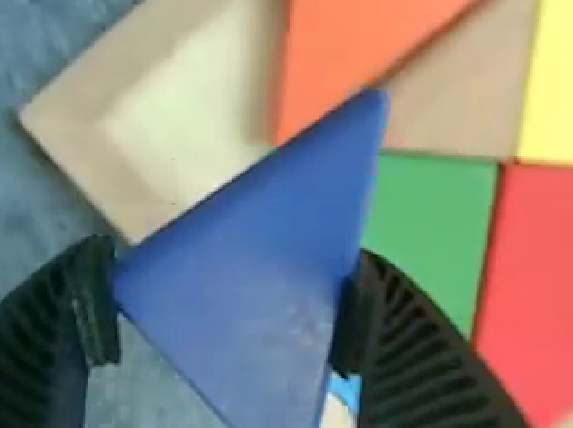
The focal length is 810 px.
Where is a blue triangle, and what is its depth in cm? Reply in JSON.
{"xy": [229, 290], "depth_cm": 11.4}
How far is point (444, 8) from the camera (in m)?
0.139
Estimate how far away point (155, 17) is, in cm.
13.8
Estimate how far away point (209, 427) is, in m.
0.164
